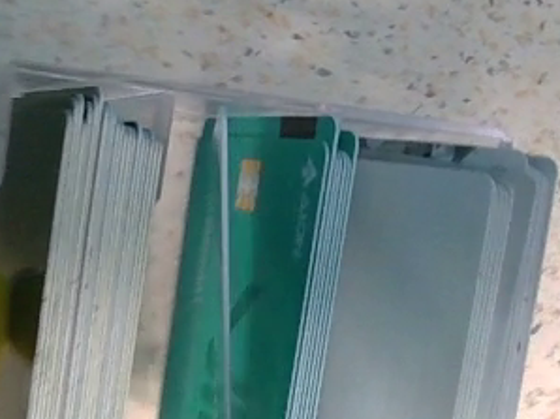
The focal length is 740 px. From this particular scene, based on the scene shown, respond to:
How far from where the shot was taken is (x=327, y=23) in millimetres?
203

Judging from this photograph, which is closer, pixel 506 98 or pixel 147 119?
pixel 147 119

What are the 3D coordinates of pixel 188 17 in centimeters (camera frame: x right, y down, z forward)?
(-2.4, -5.1, 19.6)

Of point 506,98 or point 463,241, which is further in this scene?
point 506,98

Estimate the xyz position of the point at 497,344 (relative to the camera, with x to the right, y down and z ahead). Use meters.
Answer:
(0.039, 0.025, 0.137)

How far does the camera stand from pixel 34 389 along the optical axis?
13.7cm

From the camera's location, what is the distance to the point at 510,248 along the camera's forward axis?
5.36 inches

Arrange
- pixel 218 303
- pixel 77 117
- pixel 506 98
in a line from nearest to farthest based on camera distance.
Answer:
pixel 77 117, pixel 218 303, pixel 506 98

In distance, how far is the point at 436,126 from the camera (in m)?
0.21

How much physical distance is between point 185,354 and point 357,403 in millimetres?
50

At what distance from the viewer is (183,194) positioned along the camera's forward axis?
197 mm

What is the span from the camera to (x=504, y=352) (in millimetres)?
137

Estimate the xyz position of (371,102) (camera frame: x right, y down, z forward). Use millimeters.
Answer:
(25, -29, 207)

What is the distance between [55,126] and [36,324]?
38mm

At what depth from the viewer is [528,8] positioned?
0.704 feet

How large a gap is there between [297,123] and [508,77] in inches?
3.75

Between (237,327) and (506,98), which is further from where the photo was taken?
(506,98)

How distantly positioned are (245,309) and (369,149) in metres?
0.04

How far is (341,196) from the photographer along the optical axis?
13.9 centimetres

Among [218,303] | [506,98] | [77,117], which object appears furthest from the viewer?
[506,98]

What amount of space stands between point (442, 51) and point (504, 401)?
0.11 meters

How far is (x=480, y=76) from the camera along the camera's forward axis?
0.21 m
